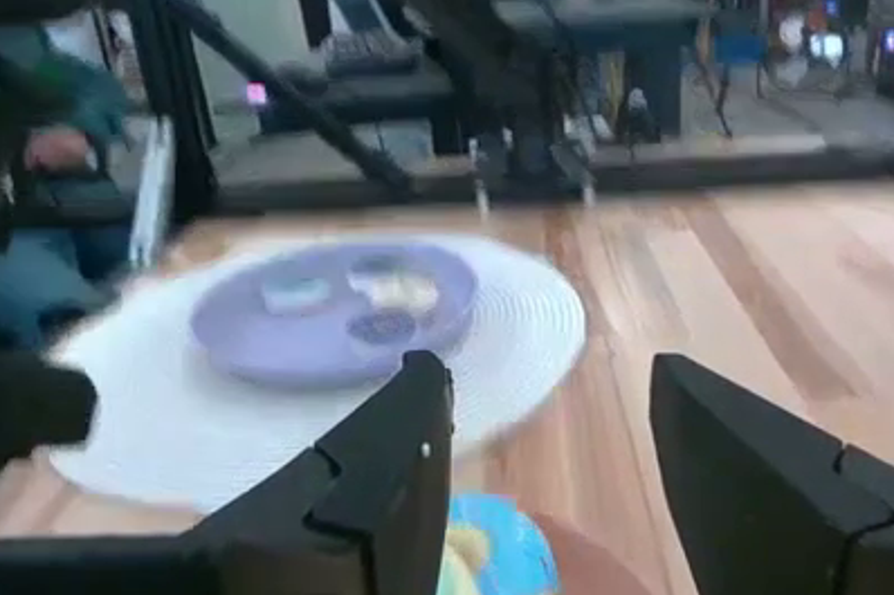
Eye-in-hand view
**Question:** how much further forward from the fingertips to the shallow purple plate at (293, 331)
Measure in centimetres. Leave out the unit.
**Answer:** 35.6

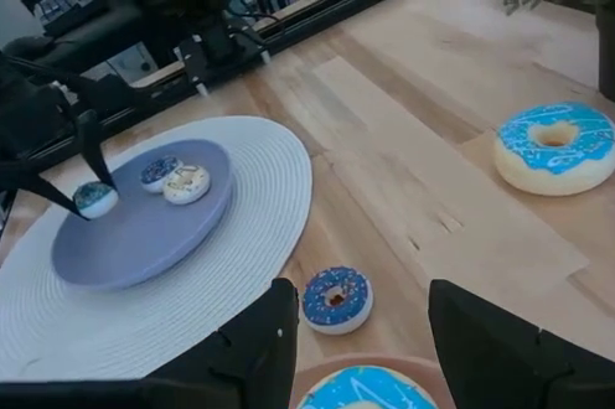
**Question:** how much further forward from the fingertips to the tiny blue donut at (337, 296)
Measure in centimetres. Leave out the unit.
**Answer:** 13.8

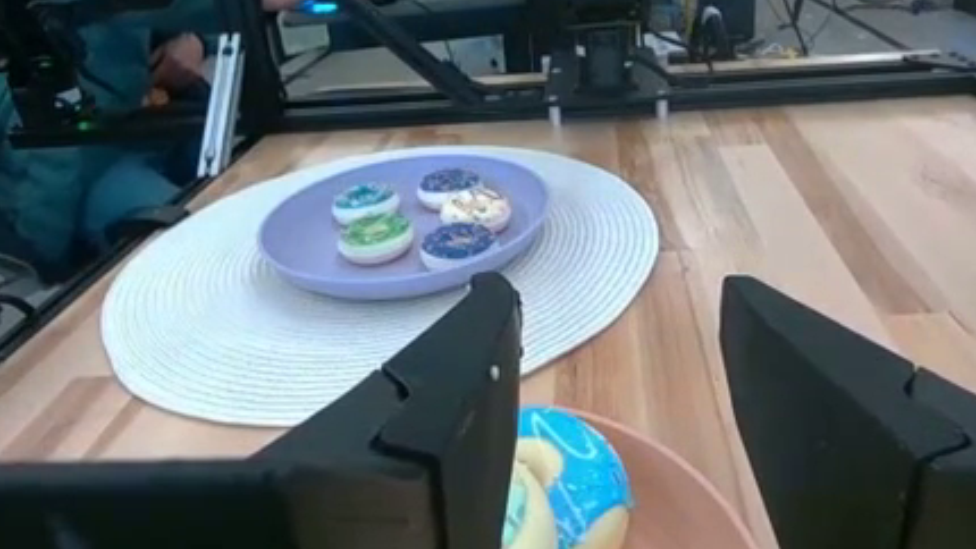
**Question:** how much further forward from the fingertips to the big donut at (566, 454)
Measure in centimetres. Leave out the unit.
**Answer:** 12.1

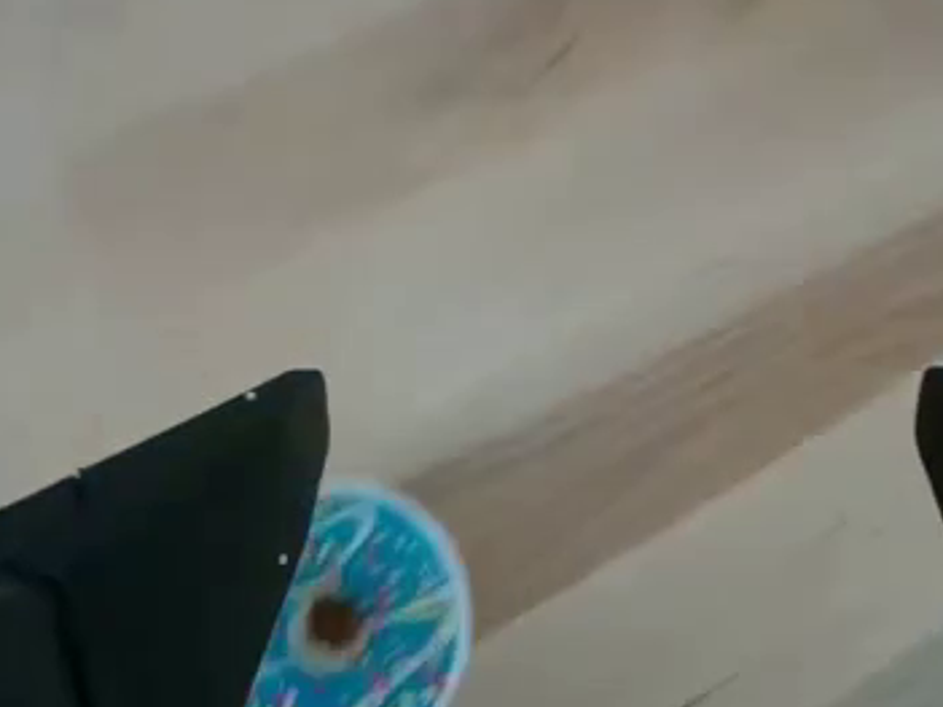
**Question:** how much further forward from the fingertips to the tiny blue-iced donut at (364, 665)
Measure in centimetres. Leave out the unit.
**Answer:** 1.8

